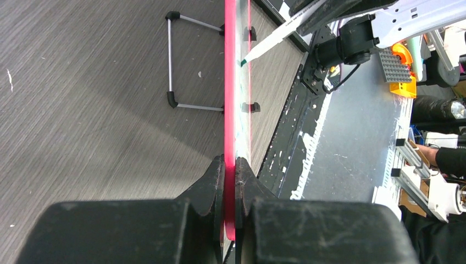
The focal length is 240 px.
Is the white marker at (288, 27) positioned to the left or right of the gripper in this frame? right
Determine if the end effector, advanced 20 cm along its pointing direction, would still be short of the white marker at (288, 27). nope
